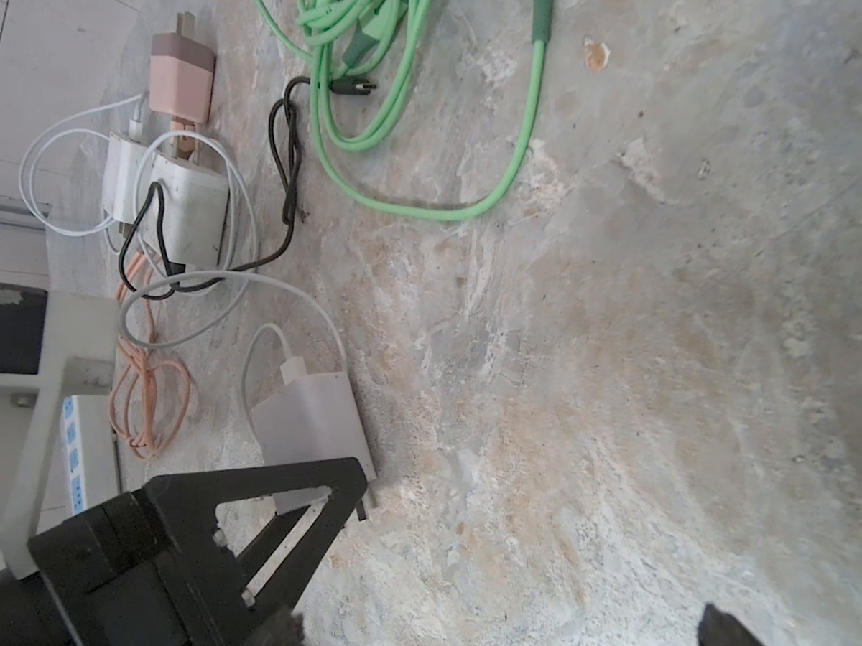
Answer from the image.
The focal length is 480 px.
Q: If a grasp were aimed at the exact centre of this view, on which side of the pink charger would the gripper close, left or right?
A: Right.
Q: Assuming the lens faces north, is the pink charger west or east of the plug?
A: West.
